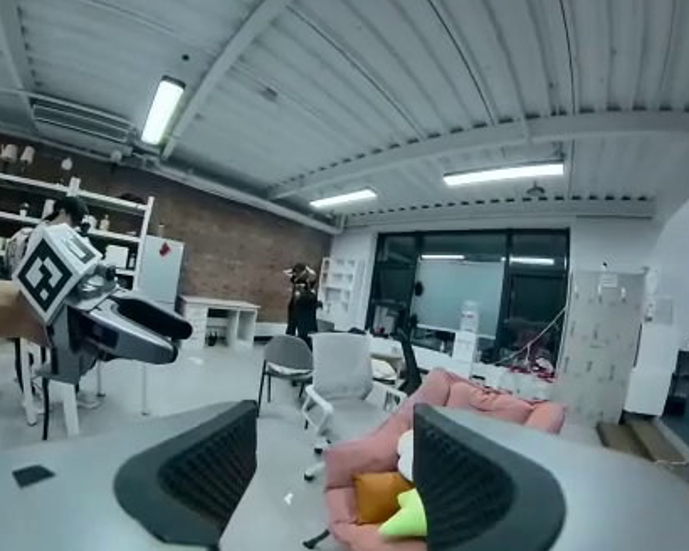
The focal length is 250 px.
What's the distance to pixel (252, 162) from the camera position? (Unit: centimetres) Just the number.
344.9
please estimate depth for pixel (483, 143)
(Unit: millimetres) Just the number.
2057
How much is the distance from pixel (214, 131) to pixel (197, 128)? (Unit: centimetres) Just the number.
21.3
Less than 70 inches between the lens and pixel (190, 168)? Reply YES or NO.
NO
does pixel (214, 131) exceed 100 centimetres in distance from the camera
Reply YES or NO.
YES
